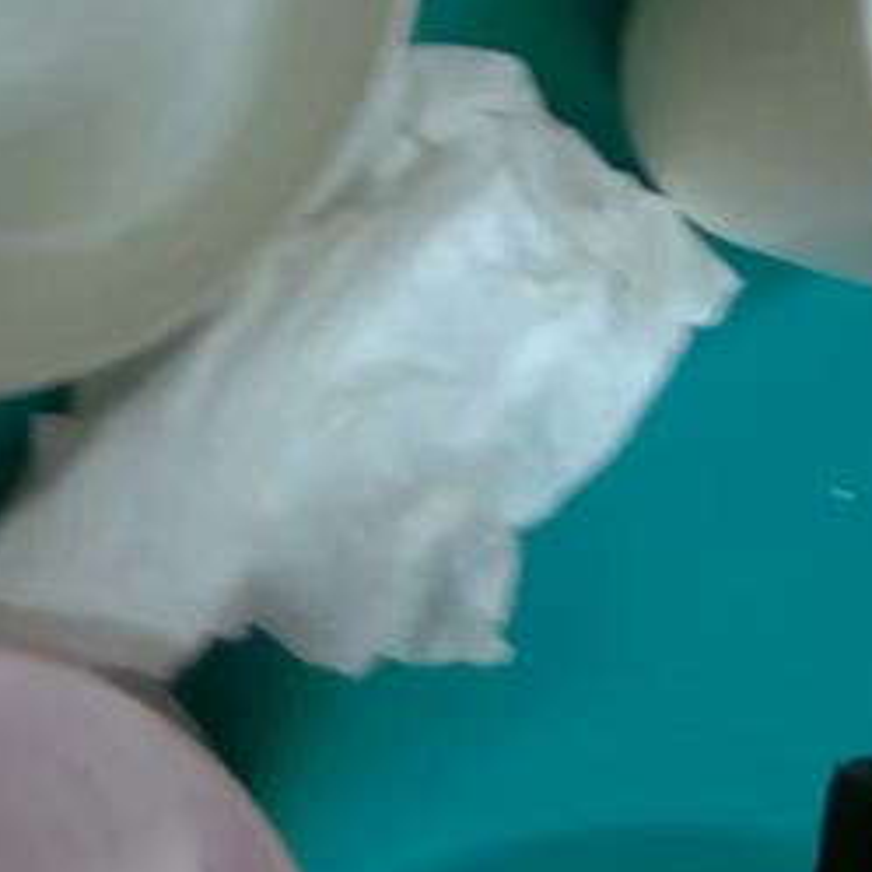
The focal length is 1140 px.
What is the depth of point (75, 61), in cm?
16.8
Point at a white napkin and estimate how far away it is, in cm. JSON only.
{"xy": [299, 485], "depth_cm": 15.6}
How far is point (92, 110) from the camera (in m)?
0.169
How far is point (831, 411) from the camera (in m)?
0.200
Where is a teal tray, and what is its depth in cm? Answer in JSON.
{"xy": [548, 810], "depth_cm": 20.3}
